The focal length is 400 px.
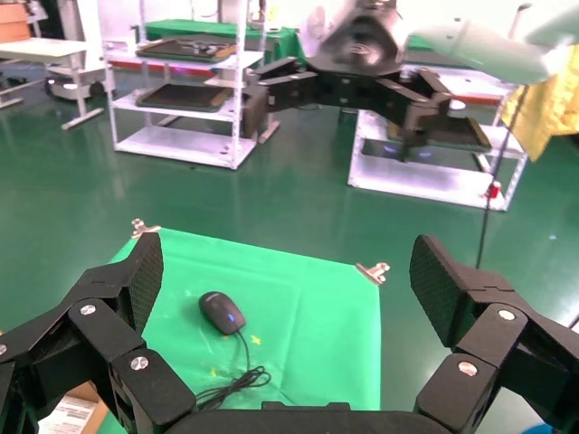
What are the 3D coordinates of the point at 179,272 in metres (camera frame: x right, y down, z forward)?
(-0.222, 0.112, 0.780)

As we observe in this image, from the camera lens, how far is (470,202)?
2448 millimetres

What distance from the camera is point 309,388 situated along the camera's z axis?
60.1cm

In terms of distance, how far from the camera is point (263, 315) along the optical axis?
2.330 feet

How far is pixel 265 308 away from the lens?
0.724m

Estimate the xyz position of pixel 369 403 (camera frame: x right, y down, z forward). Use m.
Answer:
(0.119, 0.279, 0.590)

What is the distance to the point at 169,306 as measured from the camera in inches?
27.79

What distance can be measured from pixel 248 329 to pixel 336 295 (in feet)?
0.618

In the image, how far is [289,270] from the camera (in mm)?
810

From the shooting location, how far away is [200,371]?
1.994 feet

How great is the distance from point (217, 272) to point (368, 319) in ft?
1.003

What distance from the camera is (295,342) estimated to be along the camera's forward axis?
2.191 ft

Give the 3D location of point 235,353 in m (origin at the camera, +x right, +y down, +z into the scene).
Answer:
(-0.089, 0.226, 0.640)

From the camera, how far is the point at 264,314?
713 mm
